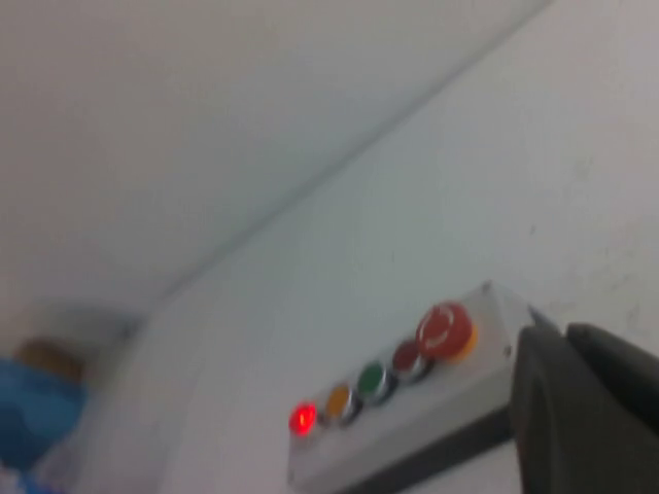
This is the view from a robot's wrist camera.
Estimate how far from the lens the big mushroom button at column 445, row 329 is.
14.7 inches
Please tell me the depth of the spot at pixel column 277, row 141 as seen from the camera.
32.8 inches
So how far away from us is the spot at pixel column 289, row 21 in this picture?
28.3 inches
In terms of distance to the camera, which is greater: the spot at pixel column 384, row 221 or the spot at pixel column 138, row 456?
The spot at pixel column 138, row 456
